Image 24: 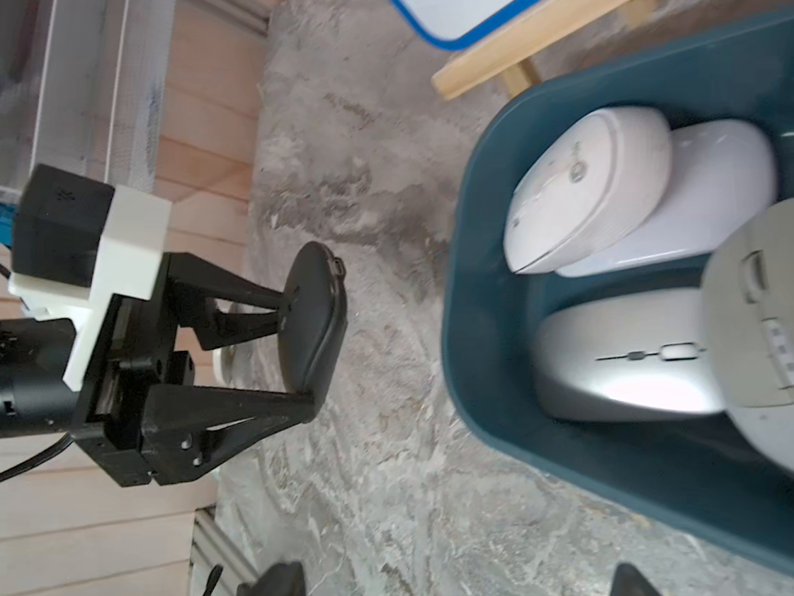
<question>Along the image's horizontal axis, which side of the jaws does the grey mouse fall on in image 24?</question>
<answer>right</answer>
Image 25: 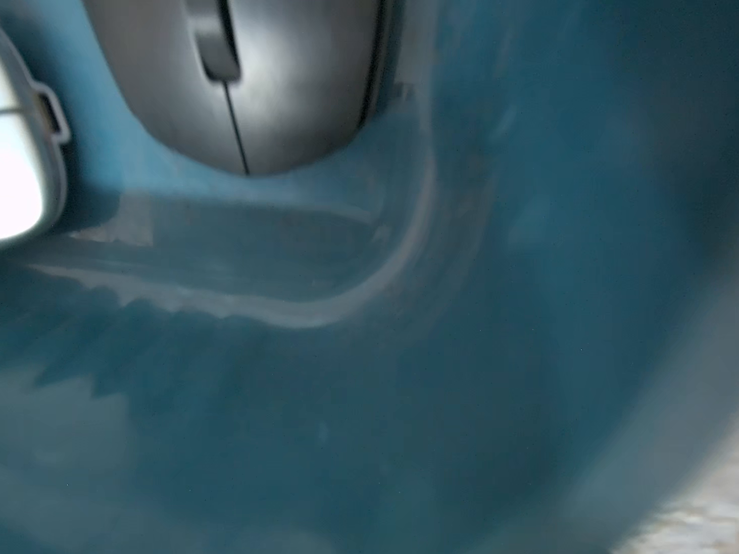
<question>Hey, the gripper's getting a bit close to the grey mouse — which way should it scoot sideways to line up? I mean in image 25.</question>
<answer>left</answer>
